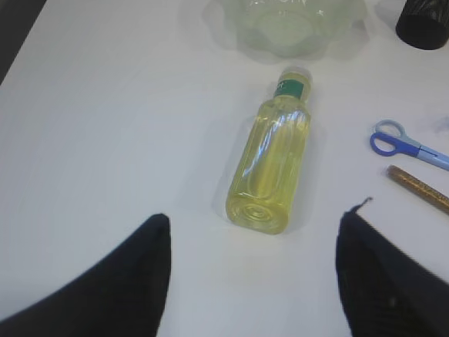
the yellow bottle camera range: 36.9 centimeters
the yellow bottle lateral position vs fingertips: right: 2.3 centimeters
